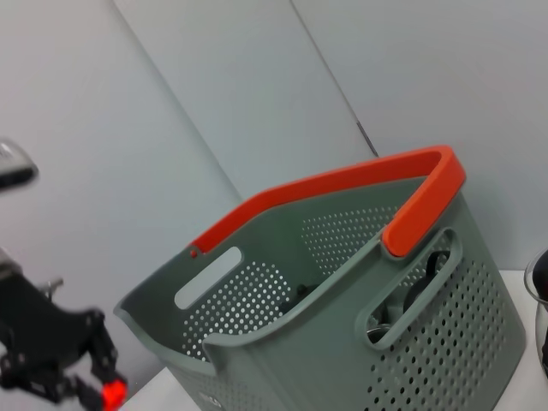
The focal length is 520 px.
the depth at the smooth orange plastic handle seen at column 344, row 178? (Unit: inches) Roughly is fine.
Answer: I'd say 22 in.
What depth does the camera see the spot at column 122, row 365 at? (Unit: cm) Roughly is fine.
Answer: Approximately 86 cm.
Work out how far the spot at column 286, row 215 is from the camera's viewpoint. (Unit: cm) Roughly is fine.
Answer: Roughly 66 cm from the viewpoint.
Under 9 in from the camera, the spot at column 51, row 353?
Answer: no
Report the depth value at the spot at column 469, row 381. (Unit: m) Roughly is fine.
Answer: That's 0.41 m.
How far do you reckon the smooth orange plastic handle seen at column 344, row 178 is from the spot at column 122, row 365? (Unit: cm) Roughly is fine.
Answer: My estimate is 53 cm.
